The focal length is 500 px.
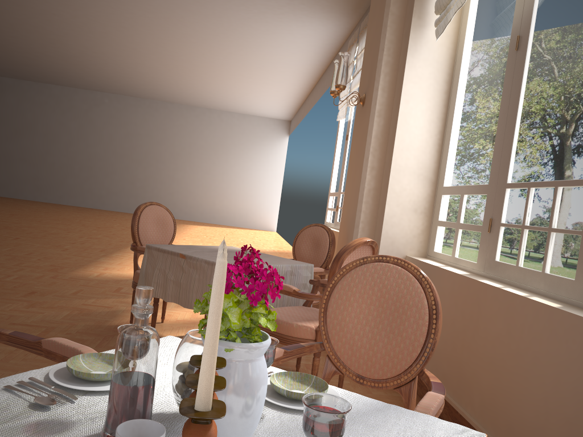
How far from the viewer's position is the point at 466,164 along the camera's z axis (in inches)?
126

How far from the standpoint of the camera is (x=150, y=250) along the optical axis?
320cm

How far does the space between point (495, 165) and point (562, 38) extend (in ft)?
2.33

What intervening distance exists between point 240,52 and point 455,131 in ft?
25.5

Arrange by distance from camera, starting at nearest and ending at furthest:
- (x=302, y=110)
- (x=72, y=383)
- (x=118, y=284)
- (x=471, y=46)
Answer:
(x=72, y=383), (x=471, y=46), (x=118, y=284), (x=302, y=110)

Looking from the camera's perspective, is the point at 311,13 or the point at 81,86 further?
the point at 81,86

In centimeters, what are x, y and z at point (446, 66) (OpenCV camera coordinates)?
(110, -112, 357)

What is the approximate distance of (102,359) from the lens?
3.31 feet

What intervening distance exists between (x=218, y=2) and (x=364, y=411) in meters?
7.94

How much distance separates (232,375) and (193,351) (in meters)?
0.14

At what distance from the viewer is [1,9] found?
9651 millimetres

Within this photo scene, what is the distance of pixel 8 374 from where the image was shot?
8.44 ft

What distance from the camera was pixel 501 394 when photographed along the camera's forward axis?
219cm

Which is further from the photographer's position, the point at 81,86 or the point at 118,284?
the point at 81,86

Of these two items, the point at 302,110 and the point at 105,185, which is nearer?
the point at 302,110

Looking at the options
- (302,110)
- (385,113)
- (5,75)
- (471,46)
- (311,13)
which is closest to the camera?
(471,46)

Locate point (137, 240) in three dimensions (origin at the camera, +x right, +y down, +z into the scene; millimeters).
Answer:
(-1134, 120, 3716)

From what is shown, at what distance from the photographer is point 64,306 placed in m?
4.05

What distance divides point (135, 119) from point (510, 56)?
1631 cm

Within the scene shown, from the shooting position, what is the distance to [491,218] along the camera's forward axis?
2.76 metres

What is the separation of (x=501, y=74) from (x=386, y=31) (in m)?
1.11

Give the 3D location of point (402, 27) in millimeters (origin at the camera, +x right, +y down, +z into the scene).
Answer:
(817, -1451, 3705)

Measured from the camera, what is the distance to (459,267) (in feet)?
10.1
